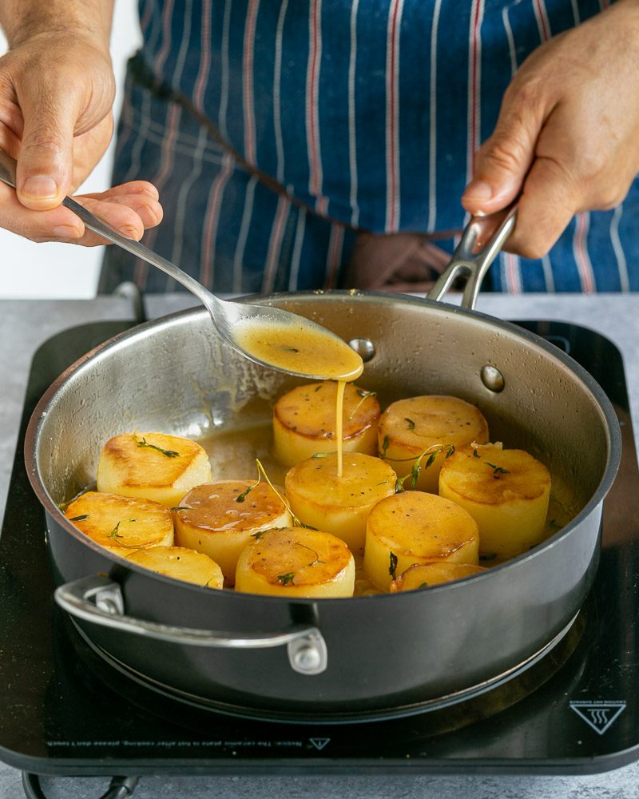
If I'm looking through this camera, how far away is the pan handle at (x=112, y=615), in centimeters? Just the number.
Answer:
59.5
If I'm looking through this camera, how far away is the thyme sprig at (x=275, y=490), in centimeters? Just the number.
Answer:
75.6
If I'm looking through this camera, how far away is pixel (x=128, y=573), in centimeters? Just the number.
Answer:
61.2
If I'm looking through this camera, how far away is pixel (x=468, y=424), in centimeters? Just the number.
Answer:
81.6
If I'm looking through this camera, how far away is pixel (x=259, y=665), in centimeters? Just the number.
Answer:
61.8
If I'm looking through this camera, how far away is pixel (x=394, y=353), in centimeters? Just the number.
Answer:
85.1
